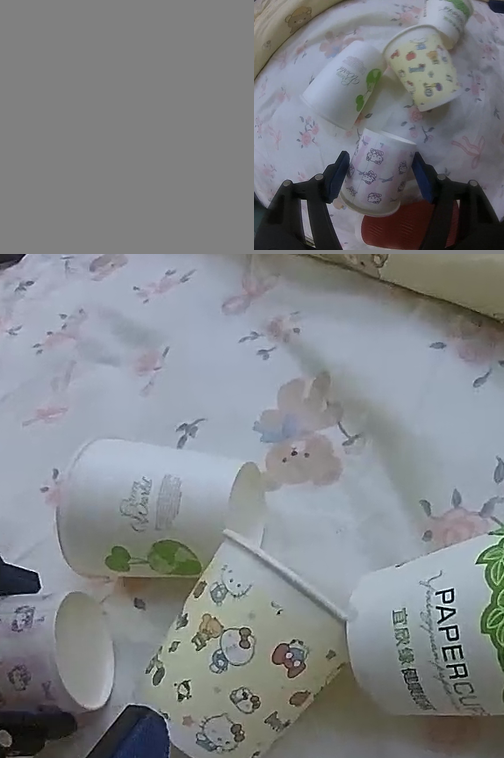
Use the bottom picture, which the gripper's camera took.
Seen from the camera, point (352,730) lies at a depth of 7.6 inches.
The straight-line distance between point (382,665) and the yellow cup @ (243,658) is 1.7 inches.
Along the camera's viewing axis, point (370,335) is 11.4 inches out.
